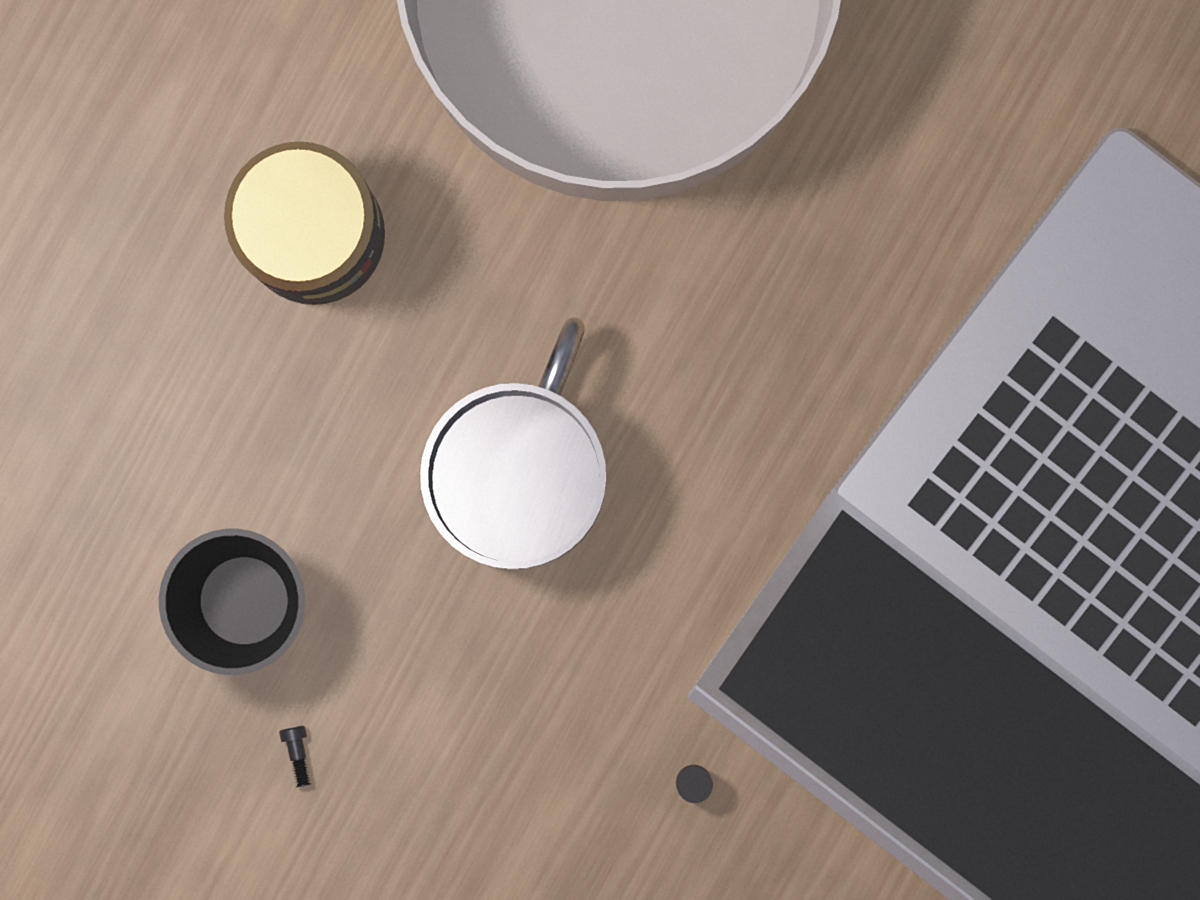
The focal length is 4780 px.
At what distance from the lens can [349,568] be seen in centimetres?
222.4

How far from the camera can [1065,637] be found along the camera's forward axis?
87.07 inches

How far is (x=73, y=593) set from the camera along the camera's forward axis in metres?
2.224

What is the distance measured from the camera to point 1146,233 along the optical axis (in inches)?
87.25

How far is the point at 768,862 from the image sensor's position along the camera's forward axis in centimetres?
222.1

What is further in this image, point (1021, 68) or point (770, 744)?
point (1021, 68)

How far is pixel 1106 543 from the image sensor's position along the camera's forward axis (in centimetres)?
221.2

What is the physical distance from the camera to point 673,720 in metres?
2.223

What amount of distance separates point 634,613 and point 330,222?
0.251 m

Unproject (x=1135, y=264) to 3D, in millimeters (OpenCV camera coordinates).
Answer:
(248, -86, 2216)

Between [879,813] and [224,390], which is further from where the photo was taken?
[224,390]

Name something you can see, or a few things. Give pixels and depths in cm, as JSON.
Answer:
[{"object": "cylinder", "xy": [694, 783], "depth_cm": 219.6}, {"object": "can", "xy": [304, 223], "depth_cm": 210.6}]

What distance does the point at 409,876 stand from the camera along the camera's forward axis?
87.43 inches

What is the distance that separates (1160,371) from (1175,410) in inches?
0.76

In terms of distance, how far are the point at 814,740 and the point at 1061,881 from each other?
0.128 meters

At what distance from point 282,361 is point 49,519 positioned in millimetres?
131

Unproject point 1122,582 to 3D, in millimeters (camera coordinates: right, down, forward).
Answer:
(242, 61, 2211)

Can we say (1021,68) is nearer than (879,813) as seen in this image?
No
